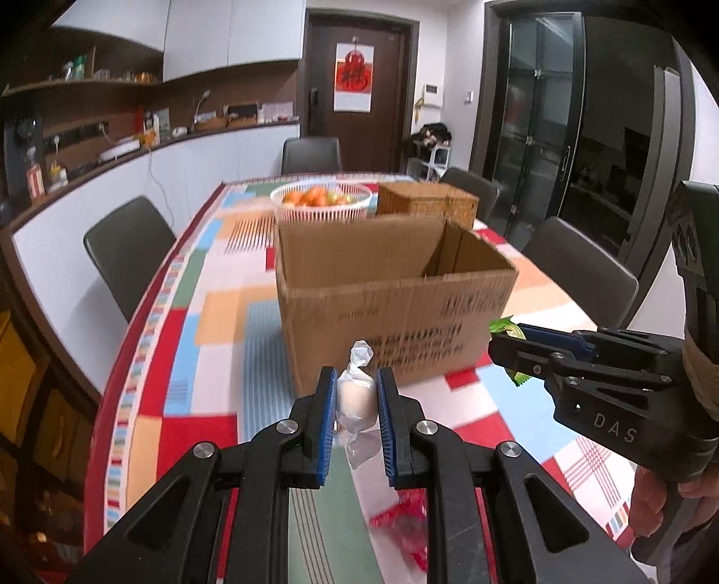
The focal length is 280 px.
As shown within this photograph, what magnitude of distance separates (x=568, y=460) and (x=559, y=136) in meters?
1.668

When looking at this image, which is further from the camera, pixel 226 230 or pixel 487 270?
pixel 226 230

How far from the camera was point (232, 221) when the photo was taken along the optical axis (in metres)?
0.687

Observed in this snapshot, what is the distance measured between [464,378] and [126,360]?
478 mm

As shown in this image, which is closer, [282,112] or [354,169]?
[282,112]

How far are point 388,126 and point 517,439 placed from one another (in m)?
2.636

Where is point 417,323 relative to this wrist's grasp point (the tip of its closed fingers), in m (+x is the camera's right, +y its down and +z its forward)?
(0.055, -0.019, 0.113)

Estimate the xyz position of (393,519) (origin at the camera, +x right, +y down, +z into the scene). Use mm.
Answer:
(32, 184, 184)

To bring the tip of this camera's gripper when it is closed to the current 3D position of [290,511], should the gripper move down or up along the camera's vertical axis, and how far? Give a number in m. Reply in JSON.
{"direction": "down", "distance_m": 0.153}

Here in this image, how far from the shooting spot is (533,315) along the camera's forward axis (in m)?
0.433

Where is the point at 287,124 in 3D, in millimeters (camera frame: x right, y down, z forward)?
(-480, -1276, 1597)

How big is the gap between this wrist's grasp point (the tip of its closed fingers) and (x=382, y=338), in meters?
0.116

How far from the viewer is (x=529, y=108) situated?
45.71 inches

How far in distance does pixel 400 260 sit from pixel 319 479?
1.096 ft

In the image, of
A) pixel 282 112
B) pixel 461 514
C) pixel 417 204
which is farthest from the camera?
pixel 282 112

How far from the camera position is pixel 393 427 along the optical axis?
0.079 metres

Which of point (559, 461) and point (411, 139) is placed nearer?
point (559, 461)

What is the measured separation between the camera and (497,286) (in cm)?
24.2

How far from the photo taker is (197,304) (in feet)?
1.344

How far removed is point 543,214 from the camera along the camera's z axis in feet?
4.447

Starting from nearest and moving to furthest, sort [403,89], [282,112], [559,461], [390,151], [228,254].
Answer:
[559,461] → [228,254] → [282,112] → [403,89] → [390,151]

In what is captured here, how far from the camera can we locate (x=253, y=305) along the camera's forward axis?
1.371ft

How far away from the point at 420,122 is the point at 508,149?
3.004 ft

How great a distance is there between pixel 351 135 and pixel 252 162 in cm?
98.2

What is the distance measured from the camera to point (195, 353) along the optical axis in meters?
0.331

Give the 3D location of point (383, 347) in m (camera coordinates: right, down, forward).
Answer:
(0.026, 0.038, 0.252)

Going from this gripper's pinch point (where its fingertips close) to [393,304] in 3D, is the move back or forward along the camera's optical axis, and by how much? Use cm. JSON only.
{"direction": "forward", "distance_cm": 9.1}
